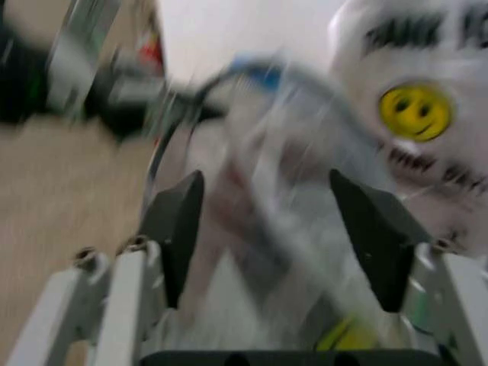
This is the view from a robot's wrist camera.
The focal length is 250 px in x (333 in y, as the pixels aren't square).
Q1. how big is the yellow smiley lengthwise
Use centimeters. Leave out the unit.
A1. 10.3

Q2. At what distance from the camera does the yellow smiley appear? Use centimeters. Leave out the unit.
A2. 36.8

